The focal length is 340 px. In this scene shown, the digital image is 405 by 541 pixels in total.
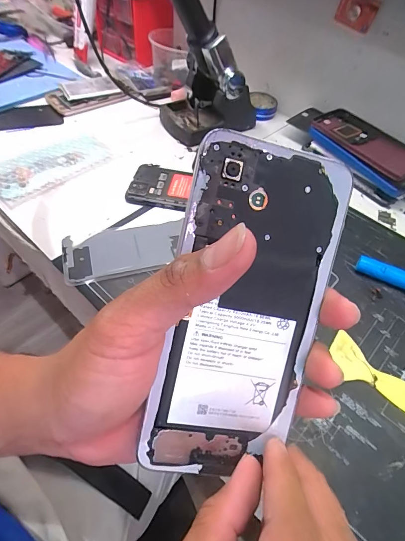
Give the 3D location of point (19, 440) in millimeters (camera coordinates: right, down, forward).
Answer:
(-94, 87, 174)

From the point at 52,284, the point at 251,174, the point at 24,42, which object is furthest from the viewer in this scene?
the point at 24,42

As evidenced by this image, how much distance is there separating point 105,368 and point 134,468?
352 millimetres

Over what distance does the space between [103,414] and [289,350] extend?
9.2 centimetres

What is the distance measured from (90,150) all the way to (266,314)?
16.55 inches

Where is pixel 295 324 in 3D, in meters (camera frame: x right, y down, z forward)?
(0.046, 0.027, 0.169)

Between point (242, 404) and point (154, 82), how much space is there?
0.650m

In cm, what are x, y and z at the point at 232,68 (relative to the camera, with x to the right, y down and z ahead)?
(4.4, -29.3, 49.5)

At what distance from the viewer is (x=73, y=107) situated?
560mm

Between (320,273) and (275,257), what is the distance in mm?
26

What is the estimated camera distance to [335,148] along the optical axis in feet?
1.662

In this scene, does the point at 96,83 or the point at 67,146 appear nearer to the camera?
the point at 67,146

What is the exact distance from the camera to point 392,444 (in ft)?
0.923

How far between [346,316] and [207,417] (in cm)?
8.3

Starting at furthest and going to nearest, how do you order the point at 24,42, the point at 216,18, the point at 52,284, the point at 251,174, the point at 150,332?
the point at 24,42, the point at 216,18, the point at 52,284, the point at 251,174, the point at 150,332

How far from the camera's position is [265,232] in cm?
16.0

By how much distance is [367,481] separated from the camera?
0.866 ft

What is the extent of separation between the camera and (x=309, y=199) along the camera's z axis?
163 mm

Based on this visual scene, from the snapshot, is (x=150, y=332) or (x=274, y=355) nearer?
(x=150, y=332)

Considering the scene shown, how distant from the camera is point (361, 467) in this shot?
0.884 ft

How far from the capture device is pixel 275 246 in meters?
0.161

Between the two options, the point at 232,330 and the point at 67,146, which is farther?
the point at 67,146

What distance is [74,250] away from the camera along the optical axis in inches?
14.76
